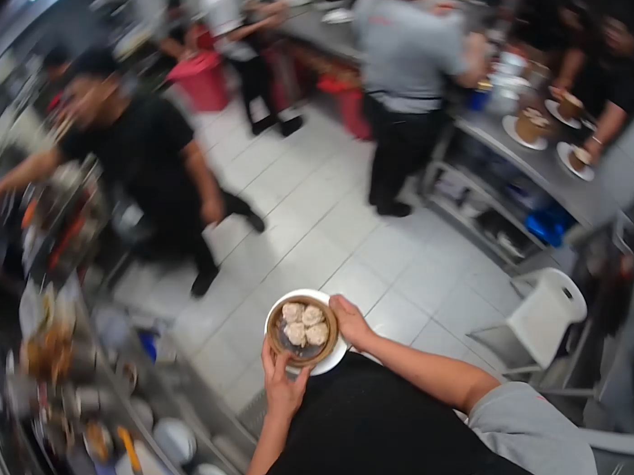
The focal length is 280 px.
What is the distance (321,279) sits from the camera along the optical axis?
1.56 m

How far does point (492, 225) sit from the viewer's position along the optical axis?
1318 millimetres

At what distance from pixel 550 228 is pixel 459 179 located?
0.55 m

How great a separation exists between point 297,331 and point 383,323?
1081 mm

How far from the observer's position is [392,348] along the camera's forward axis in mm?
490

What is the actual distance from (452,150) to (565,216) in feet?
2.16

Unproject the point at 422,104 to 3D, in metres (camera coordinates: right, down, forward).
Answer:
(0.355, -0.476, 0.843)

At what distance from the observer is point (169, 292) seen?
4.877ft

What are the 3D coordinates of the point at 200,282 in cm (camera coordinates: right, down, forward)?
(-70.4, 25.8, 155.4)

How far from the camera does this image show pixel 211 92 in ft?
6.06

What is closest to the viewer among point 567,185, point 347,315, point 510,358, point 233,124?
point 347,315

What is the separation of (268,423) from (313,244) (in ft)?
4.11

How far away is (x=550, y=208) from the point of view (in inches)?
34.81

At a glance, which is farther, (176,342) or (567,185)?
(176,342)

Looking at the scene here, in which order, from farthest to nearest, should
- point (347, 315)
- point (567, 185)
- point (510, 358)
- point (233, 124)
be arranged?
point (233, 124) > point (510, 358) > point (567, 185) > point (347, 315)

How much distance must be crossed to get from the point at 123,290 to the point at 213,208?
1.09 m

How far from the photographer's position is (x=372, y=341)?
1.686 feet

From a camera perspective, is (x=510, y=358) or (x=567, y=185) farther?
(x=510, y=358)

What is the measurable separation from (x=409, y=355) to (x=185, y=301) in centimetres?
142.4

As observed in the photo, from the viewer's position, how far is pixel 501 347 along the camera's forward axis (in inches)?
46.43

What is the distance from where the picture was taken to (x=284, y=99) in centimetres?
183.0

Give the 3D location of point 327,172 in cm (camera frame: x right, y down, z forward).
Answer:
(6.7, -43.6, 181.9)

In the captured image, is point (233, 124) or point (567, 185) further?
point (233, 124)
